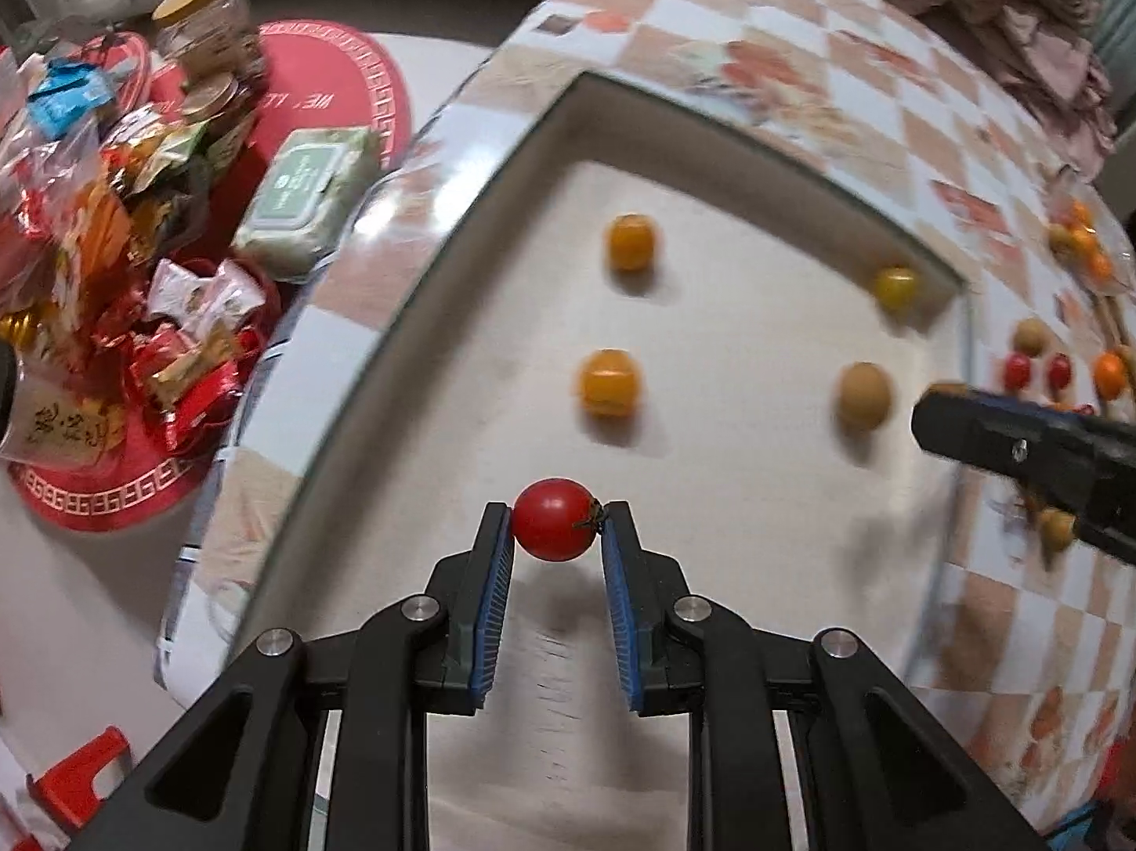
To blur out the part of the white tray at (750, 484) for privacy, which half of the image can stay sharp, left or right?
Left.
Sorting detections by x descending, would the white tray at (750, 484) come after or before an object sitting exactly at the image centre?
Before.
